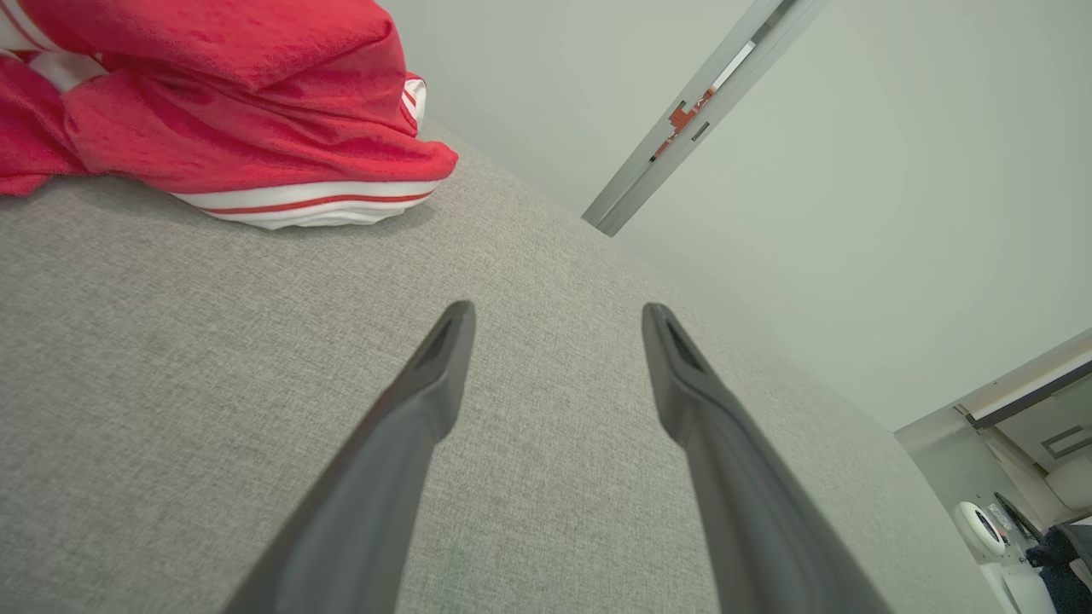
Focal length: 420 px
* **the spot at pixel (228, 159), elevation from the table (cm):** 3
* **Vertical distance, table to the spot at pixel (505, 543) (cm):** 0
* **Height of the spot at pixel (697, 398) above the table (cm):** 14
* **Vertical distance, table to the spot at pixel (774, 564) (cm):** 15
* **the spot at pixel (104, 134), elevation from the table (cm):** 3
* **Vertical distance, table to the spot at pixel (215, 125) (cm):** 5
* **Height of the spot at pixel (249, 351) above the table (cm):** 0
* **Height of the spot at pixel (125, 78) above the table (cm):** 5
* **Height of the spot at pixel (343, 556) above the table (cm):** 12
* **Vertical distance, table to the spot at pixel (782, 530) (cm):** 15
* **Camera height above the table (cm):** 18
